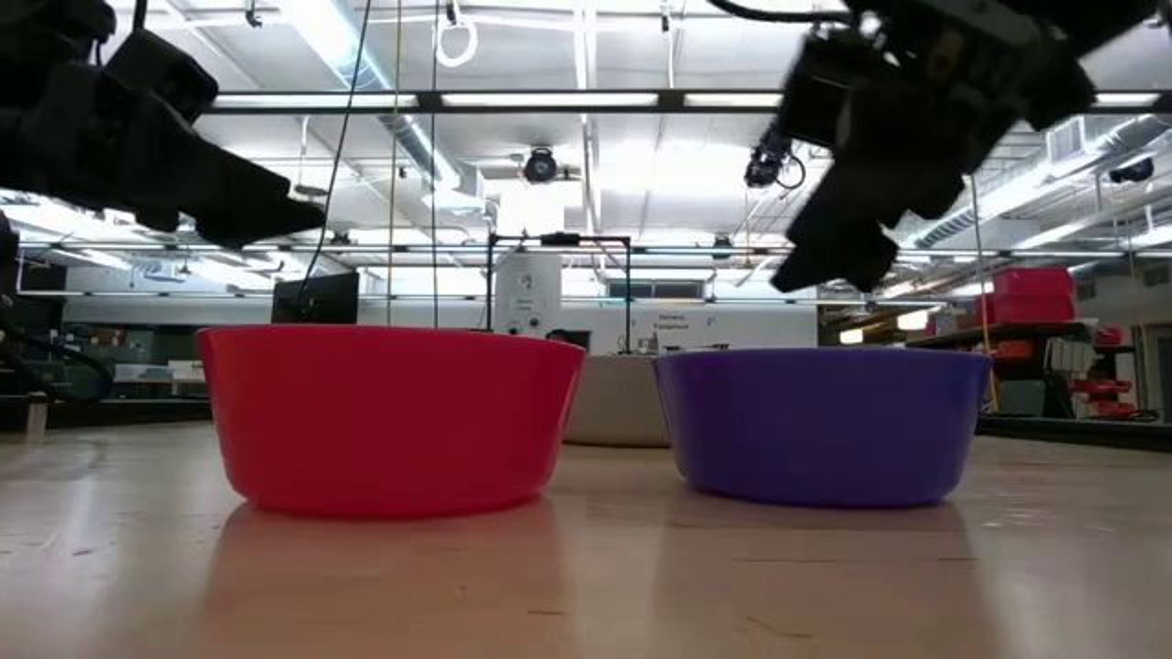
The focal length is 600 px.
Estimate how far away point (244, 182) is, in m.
0.347
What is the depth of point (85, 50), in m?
0.384
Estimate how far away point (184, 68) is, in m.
0.379
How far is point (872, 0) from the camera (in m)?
0.342
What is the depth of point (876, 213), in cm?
27.4
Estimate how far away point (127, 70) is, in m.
0.363
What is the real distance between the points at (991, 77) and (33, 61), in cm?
51.8
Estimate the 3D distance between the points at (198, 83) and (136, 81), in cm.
4.0
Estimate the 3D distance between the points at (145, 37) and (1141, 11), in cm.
57.3
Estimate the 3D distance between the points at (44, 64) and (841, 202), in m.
0.467
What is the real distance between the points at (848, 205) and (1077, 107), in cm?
18.3
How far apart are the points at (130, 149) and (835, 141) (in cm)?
38.9
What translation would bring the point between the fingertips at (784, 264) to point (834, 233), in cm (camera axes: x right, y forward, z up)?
1.6, -2.0, 1.2
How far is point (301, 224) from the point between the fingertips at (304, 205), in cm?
3.6
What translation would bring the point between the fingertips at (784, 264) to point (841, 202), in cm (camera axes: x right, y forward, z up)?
1.9, -2.3, 2.6
